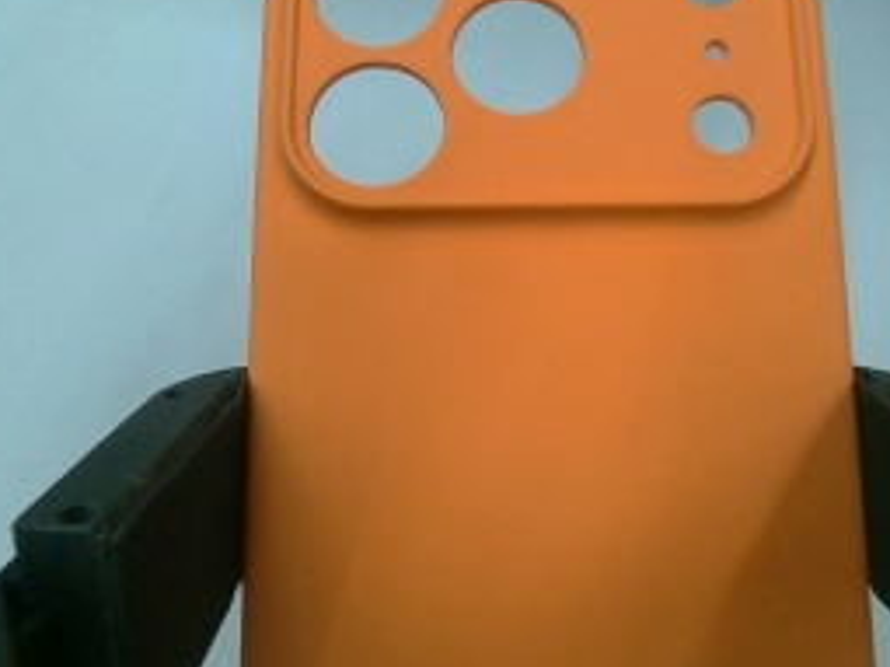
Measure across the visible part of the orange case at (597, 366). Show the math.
Actual span ≈ 6.7 cm
Opposite edges: (253, 366), (849, 366)
Span in pixels = 849 - 253 = 596 px
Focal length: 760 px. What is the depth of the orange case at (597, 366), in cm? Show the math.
Distance = focal length * actual span / span in pixels = 760 * 6.7 / 596 = 8.5 cm
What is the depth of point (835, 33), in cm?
24.8
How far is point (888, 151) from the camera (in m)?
0.227
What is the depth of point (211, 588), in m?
0.077
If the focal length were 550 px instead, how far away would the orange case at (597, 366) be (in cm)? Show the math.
Distance = focal length * actual span / span in pixels = 550 * 6.7 / 596 = 6.2 cm
